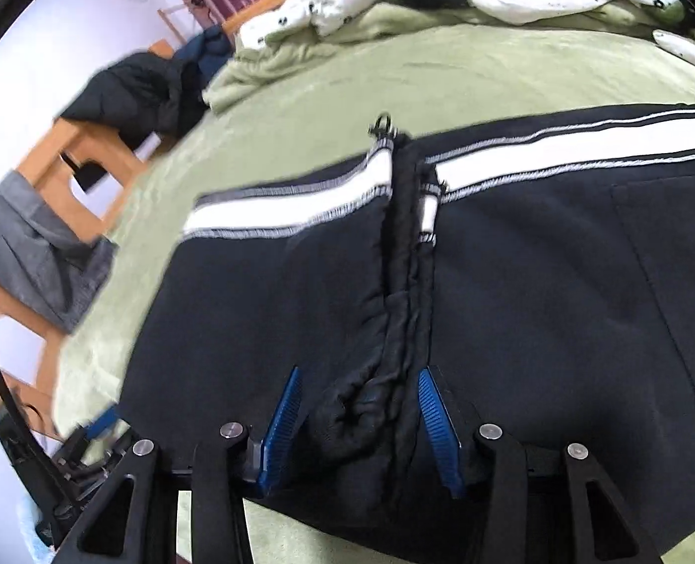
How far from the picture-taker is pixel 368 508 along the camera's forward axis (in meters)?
0.099

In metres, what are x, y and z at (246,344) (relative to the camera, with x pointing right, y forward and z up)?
(-0.063, 0.182, -0.038)

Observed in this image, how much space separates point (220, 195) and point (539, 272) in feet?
0.908

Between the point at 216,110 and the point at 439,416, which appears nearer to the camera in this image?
the point at 439,416

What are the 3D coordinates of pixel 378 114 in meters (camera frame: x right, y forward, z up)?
(0.033, 0.302, 0.186)

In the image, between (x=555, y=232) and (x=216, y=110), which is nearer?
(x=555, y=232)

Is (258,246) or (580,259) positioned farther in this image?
(258,246)

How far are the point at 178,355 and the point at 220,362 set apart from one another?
0.151 feet

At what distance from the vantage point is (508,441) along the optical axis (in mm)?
65

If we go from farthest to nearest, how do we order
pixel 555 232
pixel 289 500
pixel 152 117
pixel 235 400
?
pixel 152 117, pixel 235 400, pixel 555 232, pixel 289 500

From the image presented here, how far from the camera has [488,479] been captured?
0.057 metres

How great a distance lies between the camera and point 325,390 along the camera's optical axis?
0.135 m

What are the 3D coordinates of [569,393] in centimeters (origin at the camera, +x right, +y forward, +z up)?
(9.1, 9.6, -4.5)

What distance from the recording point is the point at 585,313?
108 mm

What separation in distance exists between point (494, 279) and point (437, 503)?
0.108 meters

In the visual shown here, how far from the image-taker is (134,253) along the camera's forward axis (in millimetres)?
464

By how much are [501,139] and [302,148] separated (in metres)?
0.229

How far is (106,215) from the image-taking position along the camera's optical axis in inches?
25.49

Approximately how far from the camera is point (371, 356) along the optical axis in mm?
135

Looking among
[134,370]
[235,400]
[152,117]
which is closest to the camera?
[235,400]

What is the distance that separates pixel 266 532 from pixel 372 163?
0.229m

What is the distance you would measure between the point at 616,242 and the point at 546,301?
0.056m

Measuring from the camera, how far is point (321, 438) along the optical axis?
11.4cm
